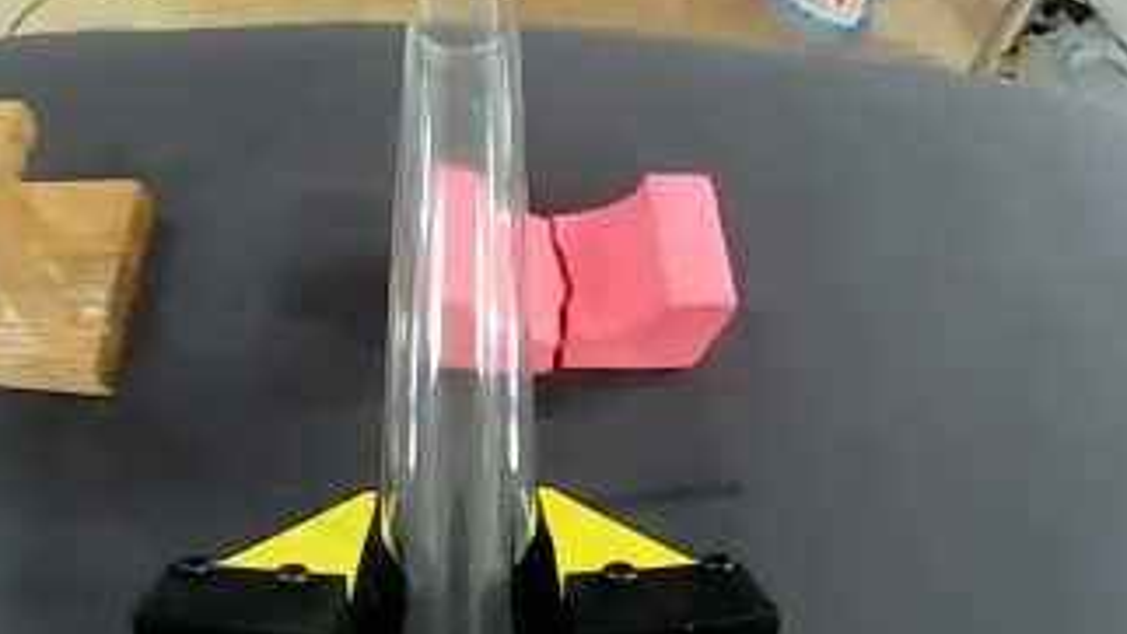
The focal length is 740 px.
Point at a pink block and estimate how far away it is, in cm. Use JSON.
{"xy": [645, 257], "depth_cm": 18.8}
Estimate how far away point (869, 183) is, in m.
0.257
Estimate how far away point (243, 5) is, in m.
1.442
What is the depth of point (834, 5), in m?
1.390
